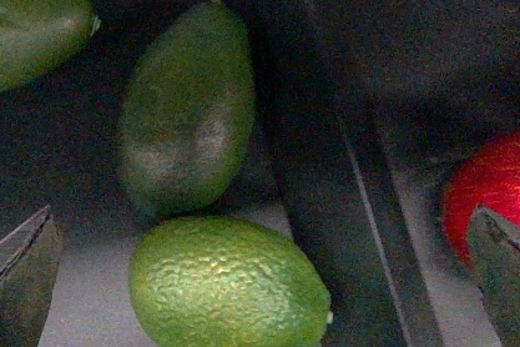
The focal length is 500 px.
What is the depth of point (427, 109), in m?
0.237
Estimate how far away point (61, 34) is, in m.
0.214
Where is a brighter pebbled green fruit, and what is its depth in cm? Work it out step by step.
Location: (231, 290)
Edges: (130, 292), (329, 292)
Apparent size = 329 − 130 = 199 px
Real size ≈ 7.6 cm
Distance from the camera = focal length × real size / apparent size = 500 × 7.6 / 199 = 19.1 cm
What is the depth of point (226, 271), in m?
0.179
